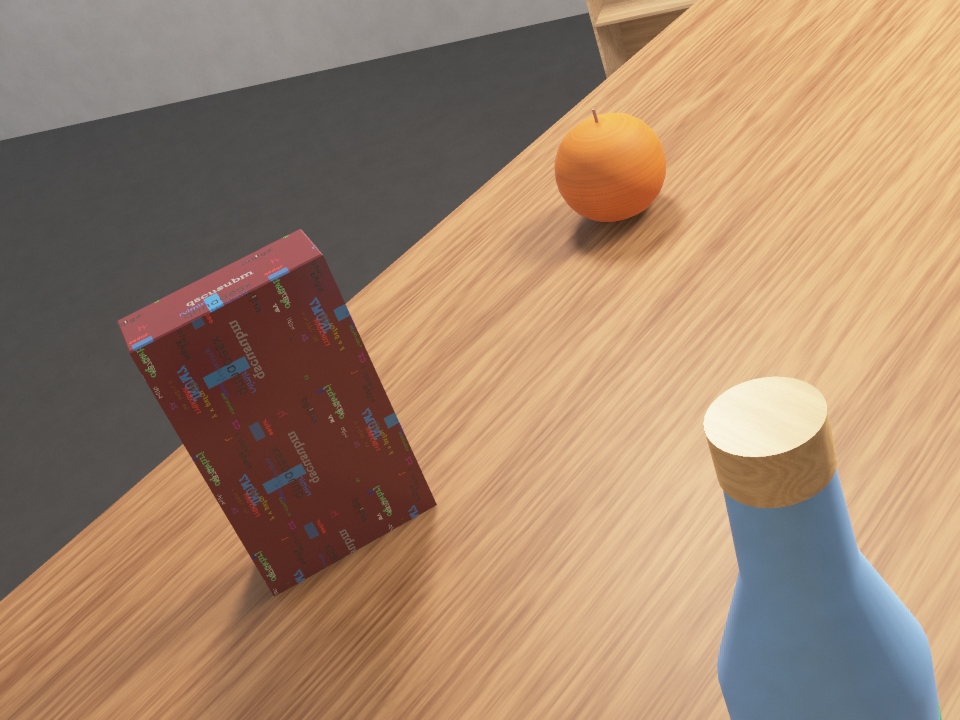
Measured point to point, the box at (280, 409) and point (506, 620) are 6.1in apart.
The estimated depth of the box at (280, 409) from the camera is 23.8in.
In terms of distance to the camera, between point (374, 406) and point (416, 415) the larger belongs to point (416, 415).
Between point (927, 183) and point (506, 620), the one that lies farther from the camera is point (927, 183).
